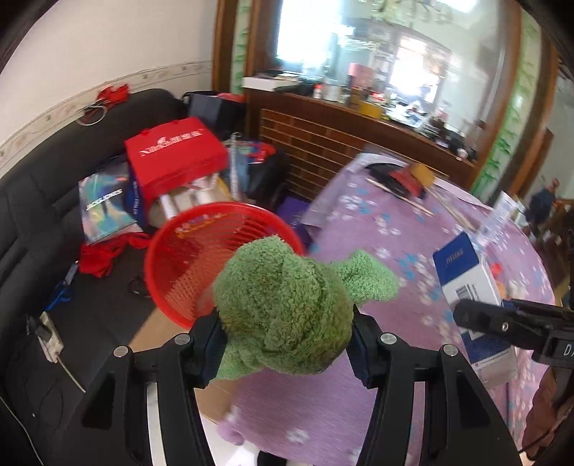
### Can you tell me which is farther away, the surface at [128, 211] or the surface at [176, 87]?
The surface at [176, 87]

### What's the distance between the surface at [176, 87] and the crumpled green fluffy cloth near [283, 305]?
~153.7 centimeters

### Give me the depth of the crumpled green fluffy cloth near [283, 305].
~7.7 centimeters

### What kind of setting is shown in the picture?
A cluttered indoor room

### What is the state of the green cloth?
Crumpled and held in the gripper

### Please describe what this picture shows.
A black gripper holds a crumpled green fluffy cloth near a round red container, beside a table with a patterned cover in a cluttered room, while another black gripper at the right holds a white and blue object.

